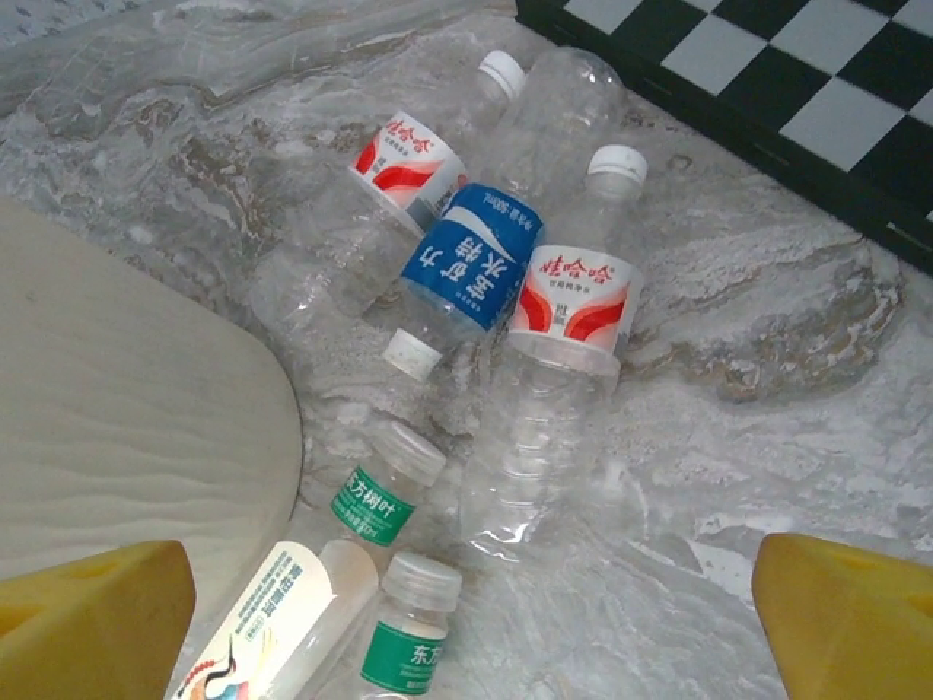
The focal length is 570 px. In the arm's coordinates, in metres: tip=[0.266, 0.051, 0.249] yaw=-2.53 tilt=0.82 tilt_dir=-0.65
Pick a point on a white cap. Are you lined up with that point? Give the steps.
White cap: pixel (419, 582)
Where the gripper would land if it went straight down: (610, 548)
Offset right in the image ≈ -0.093 m
Offset up in the image ≈ -0.014 m
Image right, in the arm's axes = (cos(yaw), sin(yaw)) = (cos(-2.53), sin(-2.53)) = (-0.819, -0.574)
Image up, in the arm's axes = (-sin(yaw), cos(yaw)) = (0.574, -0.819)
Move = offset right · image right + offset up · image up = -0.093 · (-0.819, -0.574) + (-0.014) · (0.574, -0.819) = (0.068, 0.065) m
Goal = tip + move = (0.266, 0.051) + (0.068, 0.065) = (0.334, 0.116) m
Length of the move = √(0.068² + 0.065²) = 0.094 m
Lined up (within 0.02 m)? 0.094 ≥ 0.02, so no
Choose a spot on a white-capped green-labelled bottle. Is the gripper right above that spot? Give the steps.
White-capped green-labelled bottle: pixel (384, 489)
Where the gripper would land if it went straight down: (610, 548)
Offset right in the image ≈ -0.110 m
Offset up in the image ≈ 0.032 m
Image right, in the arm's axes = (cos(yaw), sin(yaw)) = (cos(-2.53), sin(-2.53)) = (-0.819, -0.574)
Image up, in the arm's axes = (-sin(yaw), cos(yaw)) = (0.574, -0.819)
Move = offset right · image right + offset up · image up = -0.110 · (-0.819, -0.574) + 0.032 · (0.574, -0.819) = (0.108, 0.037) m
Goal = tip + move = (0.266, 0.051) + (0.108, 0.037) = (0.374, 0.088) m
Length of the move = √(0.108² + 0.037²) = 0.114 m
Lined up (within 0.02 m)? 0.114 ≥ 0.02, so no
